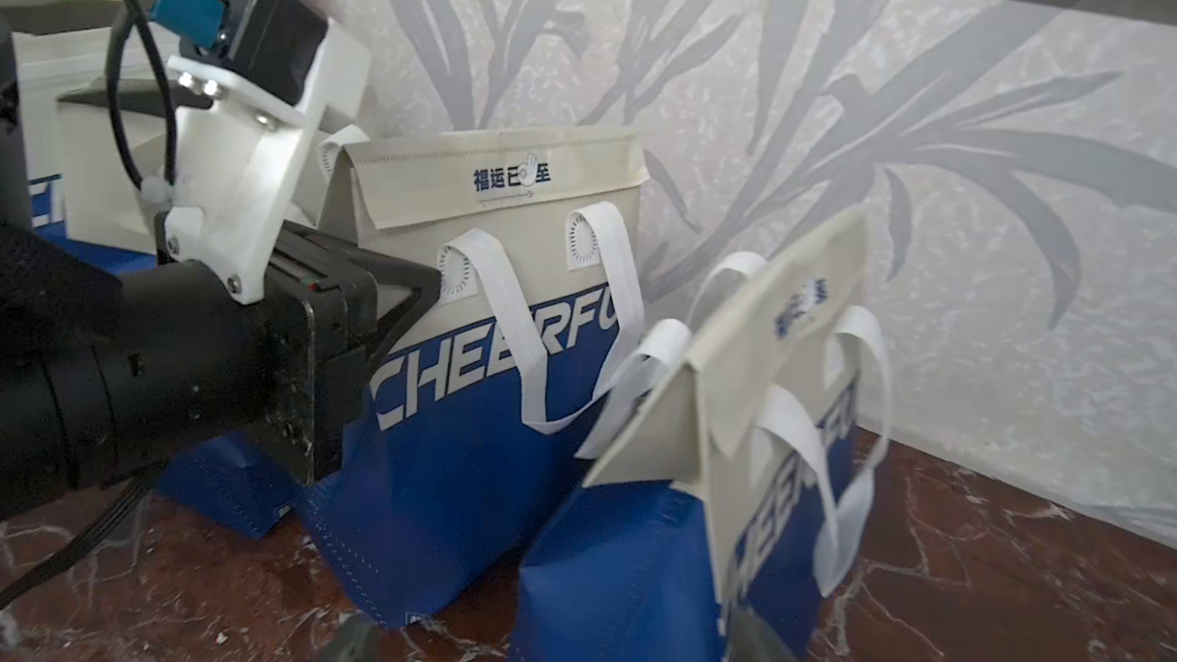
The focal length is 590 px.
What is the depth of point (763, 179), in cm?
55.3
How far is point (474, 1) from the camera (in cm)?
60.1
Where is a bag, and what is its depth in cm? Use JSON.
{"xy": [512, 207], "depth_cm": 31.0}
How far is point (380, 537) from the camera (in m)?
0.321
